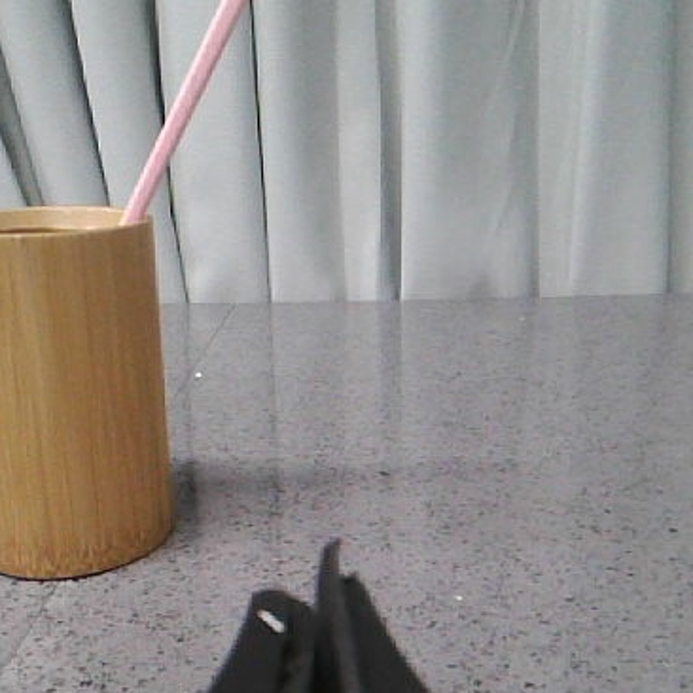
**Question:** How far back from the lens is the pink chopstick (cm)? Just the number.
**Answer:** 32.5

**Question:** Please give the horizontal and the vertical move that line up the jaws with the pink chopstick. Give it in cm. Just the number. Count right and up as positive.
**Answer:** [-2.5, 8.6]

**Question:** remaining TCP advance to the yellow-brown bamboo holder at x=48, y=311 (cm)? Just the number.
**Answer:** 21.4

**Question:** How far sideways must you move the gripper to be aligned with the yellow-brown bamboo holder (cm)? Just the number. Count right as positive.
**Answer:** -8.9

